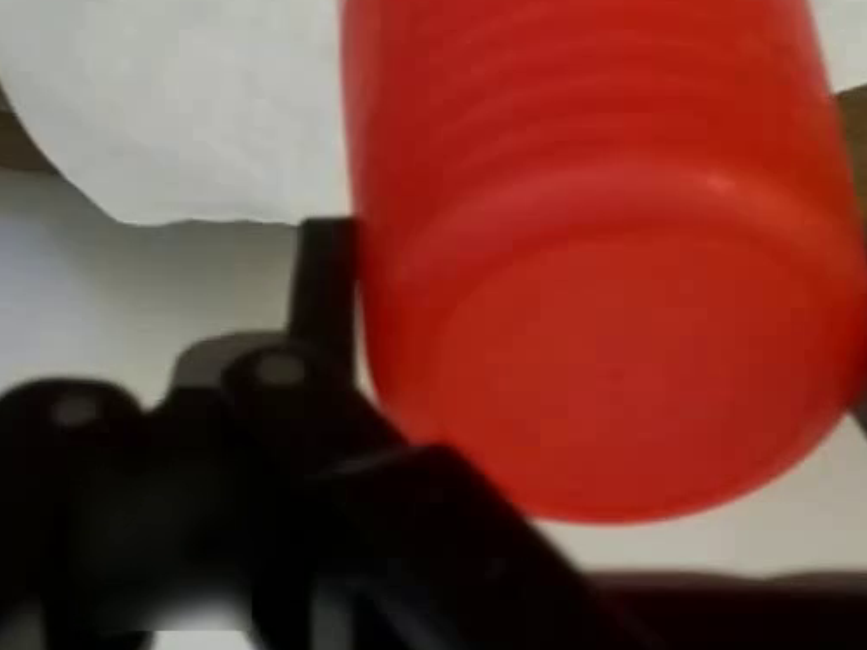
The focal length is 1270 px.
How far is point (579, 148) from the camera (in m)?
0.13
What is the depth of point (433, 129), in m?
0.14
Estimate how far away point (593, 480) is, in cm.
15.1
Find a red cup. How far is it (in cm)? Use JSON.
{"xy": [603, 195], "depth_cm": 13.0}
